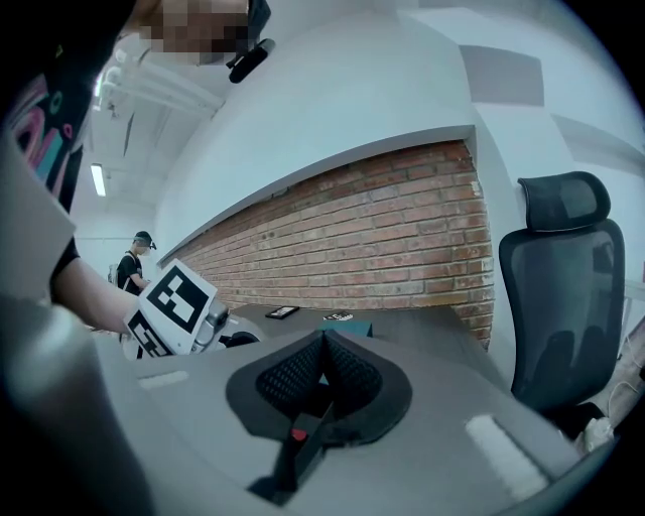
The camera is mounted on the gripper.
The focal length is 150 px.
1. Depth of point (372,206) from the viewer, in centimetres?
Close to 61.2 centimetres.
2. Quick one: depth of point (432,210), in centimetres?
It's about 50.6 centimetres away.
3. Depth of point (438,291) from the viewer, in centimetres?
The camera is 50.7 centimetres from point (438,291).
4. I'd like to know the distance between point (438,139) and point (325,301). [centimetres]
Roughly 86.3 centimetres in a straight line.
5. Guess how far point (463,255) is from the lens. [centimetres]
The camera is 46.1 centimetres from point (463,255).
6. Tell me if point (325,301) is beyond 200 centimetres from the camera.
No
